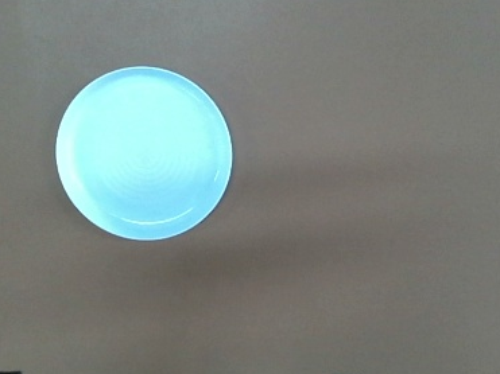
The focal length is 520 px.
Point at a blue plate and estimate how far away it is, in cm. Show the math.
Position in the image: (143, 145)
Edge pixels: (57, 154), (231, 154)
Size in the image = 231 − 57 = 174 px
Physical size ≈ 18.2 cm
Depth = focal length × physical size / size in the image = 520 × 18.2 / 174 = 54.4 cm
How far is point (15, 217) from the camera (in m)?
0.58
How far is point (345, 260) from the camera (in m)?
0.60
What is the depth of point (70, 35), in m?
0.53
